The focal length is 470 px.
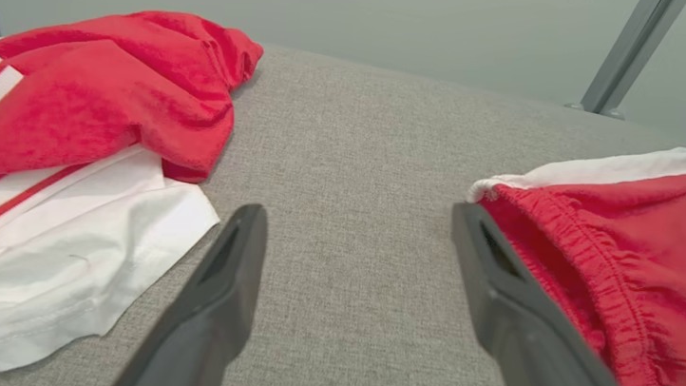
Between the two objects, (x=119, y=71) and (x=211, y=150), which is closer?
(x=119, y=71)

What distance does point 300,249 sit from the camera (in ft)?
0.806

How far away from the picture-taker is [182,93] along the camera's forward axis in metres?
0.275

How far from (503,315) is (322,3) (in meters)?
0.657

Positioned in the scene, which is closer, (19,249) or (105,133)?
(19,249)

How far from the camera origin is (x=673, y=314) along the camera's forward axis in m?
0.203

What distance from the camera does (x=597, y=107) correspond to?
2.402ft

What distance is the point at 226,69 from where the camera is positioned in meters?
0.333

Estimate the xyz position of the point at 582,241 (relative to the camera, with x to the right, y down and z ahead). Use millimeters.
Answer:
(107, 22, 207)

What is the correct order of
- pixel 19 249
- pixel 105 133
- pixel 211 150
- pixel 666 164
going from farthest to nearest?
pixel 666 164
pixel 211 150
pixel 105 133
pixel 19 249

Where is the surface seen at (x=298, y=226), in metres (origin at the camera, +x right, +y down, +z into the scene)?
(-0.023, 0.018, 0.256)

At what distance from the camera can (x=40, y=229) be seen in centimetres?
20.6

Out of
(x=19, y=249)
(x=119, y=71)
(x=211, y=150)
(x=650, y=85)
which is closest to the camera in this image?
(x=19, y=249)

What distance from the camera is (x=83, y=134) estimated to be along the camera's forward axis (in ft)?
0.717

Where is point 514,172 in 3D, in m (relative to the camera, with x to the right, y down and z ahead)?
(0.118, -0.013, 0.321)

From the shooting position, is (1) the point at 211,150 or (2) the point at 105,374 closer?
(2) the point at 105,374

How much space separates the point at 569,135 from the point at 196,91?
0.292 meters

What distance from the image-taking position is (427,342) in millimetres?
217

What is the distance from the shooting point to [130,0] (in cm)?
69.1

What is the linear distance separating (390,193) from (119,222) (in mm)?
146

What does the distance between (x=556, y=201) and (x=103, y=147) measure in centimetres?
21.3

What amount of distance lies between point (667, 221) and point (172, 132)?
0.290m
